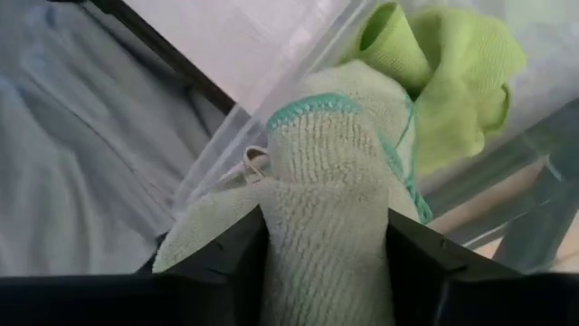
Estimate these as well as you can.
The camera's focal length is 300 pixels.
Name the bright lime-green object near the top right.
a crumpled cloth

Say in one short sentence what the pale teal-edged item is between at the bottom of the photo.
It is between the black jaws of the gripper.

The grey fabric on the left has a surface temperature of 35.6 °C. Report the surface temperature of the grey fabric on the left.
35.6 °C

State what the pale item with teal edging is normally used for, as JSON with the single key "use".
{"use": "wiping or drying things"}

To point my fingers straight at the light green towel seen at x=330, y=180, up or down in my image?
up

